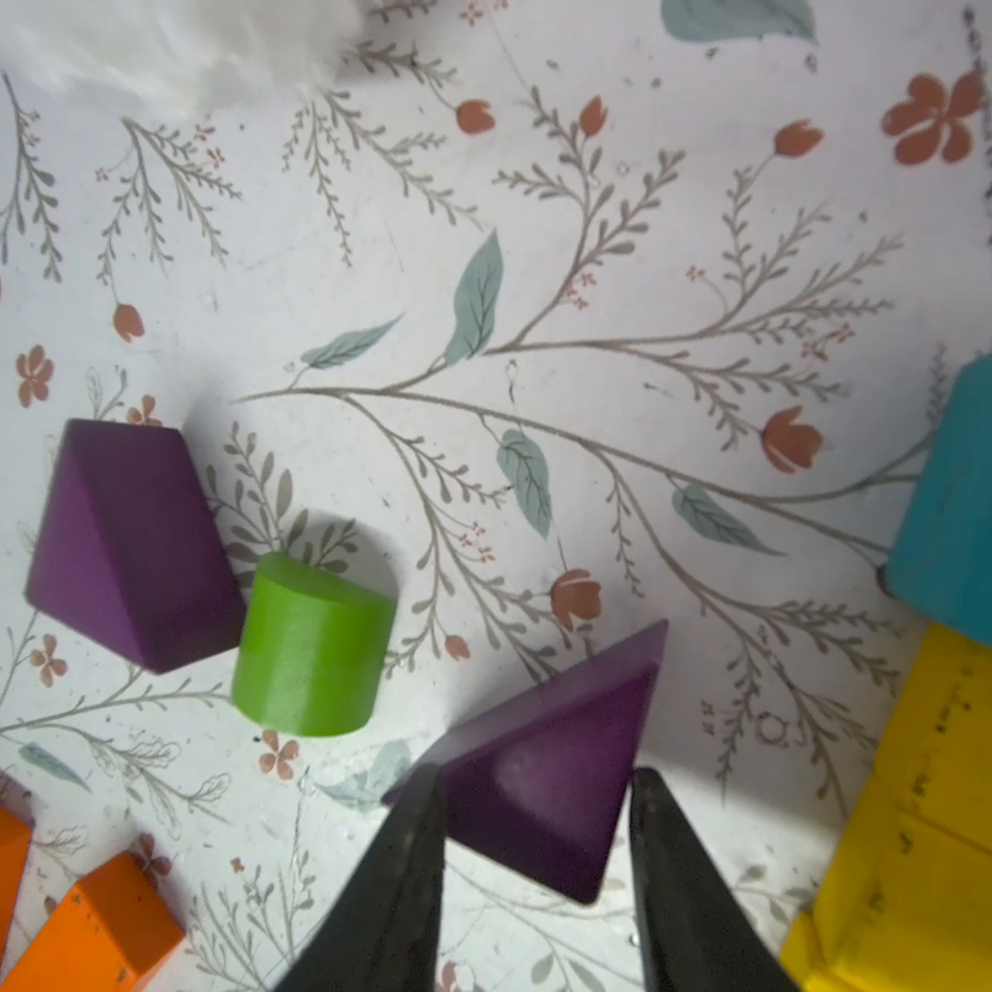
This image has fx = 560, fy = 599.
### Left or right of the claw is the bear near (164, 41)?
left

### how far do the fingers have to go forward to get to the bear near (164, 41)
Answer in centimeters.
4.7 centimeters

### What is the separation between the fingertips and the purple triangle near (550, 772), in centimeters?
0.5 centimeters

